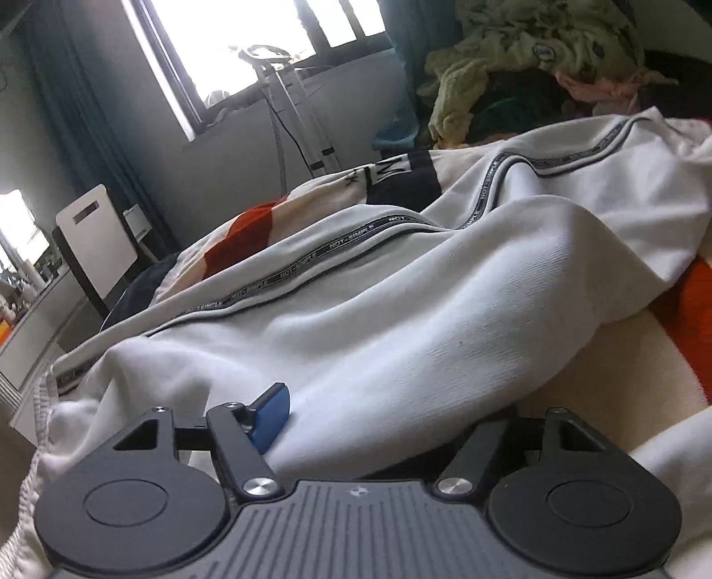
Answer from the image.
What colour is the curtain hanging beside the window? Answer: The curtain is dark blue.
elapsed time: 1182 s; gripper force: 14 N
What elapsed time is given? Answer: 1182 s
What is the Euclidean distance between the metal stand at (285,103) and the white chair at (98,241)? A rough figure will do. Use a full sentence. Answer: The direct distance between the metal stand at (285,103) and the white chair at (98,241) works out to 855 millimeters.
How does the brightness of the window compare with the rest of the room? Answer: Much brighter, nearly washed out
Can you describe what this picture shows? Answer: A black gripper is in front of a white garment with dark lettered trim, spread over a patterned blanket in a room with a window and a heap of clothes.
